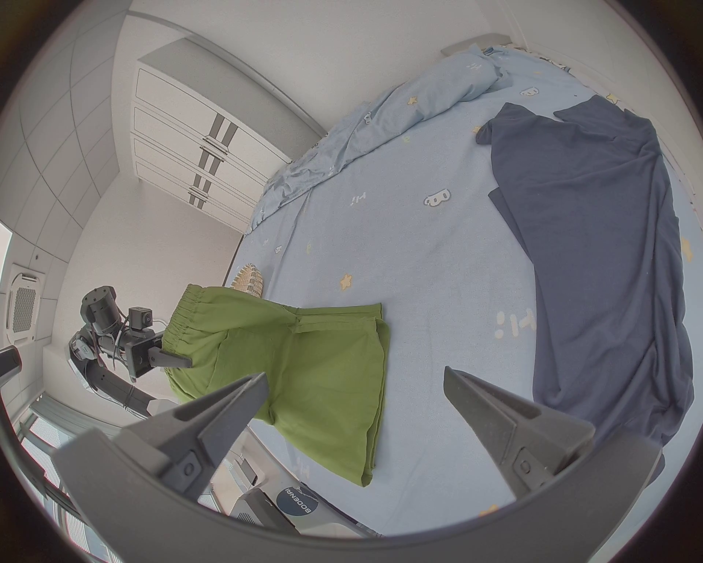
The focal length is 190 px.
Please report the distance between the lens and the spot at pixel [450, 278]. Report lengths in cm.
25.3 centimeters

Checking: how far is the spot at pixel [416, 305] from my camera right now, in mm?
273 millimeters

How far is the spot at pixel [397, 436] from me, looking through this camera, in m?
0.211 meters

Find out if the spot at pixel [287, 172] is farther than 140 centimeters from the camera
no

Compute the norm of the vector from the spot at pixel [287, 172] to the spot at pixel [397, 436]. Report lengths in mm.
1139 millimeters

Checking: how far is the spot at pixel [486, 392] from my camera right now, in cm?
5.7 centimeters

